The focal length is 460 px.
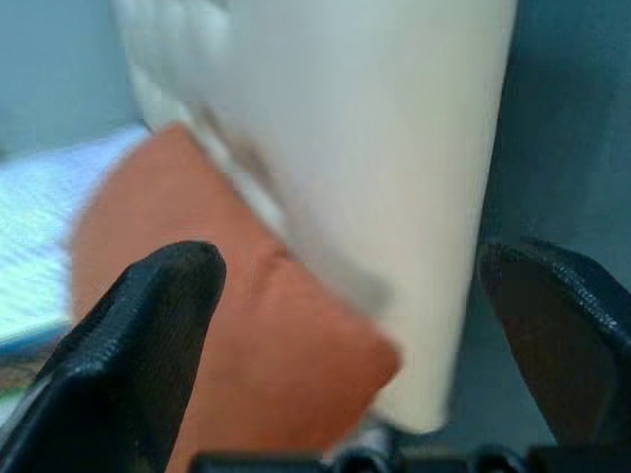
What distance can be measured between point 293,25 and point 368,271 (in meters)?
0.15

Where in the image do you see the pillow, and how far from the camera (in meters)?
(244, 315), 0.280 meters

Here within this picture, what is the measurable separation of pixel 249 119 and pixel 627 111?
0.25 metres

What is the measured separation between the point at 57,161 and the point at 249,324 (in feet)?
3.09

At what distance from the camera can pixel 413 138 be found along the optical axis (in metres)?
0.23

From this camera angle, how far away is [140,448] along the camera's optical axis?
0.222 feet

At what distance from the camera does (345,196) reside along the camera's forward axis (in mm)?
264

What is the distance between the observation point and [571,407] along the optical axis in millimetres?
73

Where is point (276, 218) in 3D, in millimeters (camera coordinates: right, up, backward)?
(-30, 14, -355)

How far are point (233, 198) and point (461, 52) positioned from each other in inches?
9.96

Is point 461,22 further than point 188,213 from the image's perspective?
No

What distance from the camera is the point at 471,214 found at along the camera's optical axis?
0.25 m

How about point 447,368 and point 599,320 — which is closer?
point 599,320

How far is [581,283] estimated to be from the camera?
0.07 metres

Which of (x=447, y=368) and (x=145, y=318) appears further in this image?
(x=447, y=368)

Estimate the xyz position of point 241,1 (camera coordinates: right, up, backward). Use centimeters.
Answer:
(-5.2, 16.5, -31.5)

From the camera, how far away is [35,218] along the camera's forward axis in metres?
0.78

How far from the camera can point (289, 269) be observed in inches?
12.04
